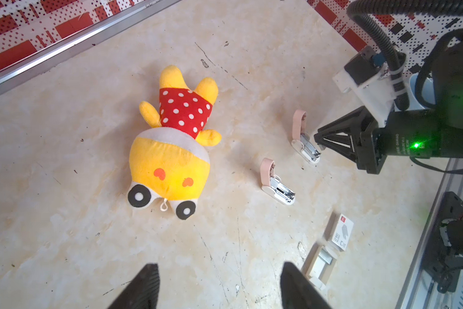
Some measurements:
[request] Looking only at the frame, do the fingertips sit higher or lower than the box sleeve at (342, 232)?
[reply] The fingertips are lower in the frame.
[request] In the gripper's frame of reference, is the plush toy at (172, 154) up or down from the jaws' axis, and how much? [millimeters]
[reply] The TCP, moving up or down in the gripper's own frame to center on the plush toy at (172, 154), needs to go 31 mm down.
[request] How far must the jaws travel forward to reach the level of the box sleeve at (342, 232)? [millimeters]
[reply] 212 mm more.
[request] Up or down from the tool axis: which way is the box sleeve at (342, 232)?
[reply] In the gripper's own frame, pointing straight at the box sleeve at (342, 232) requires the gripper to move down.
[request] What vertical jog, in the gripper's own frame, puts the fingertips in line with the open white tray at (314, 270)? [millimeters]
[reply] It's 228 mm down in the gripper's frame.
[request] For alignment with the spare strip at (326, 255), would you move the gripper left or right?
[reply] Pretty sure it's right.
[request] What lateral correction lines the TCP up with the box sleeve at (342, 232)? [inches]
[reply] Looks like 8.9 in to the right.
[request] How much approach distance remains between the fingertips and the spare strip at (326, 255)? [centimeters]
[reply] Roughly 18.9 cm.
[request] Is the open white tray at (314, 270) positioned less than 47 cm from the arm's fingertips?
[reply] Yes
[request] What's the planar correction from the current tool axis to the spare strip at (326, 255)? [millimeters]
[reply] Go 193 mm to the right and 219 mm down.
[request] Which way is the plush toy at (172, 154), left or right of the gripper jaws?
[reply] The plush toy at (172, 154)? left.
